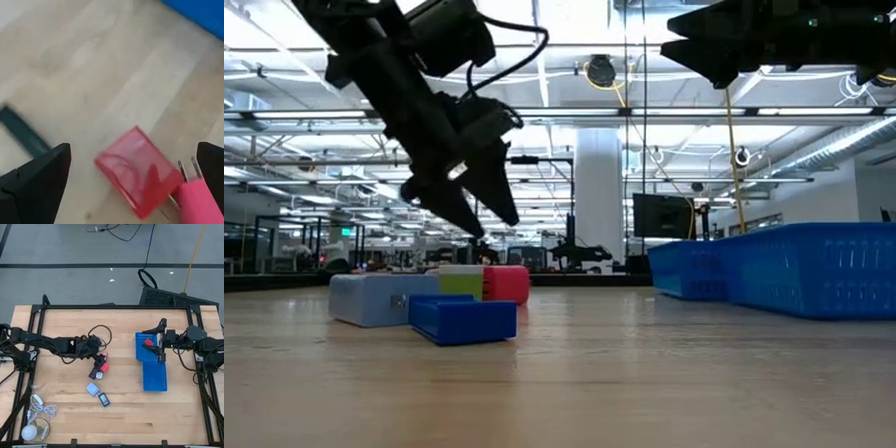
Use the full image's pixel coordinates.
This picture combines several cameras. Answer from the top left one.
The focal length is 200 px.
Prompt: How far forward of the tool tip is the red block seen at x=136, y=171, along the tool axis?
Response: Around 1.1 in

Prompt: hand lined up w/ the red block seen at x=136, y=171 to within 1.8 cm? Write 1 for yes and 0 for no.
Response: 0

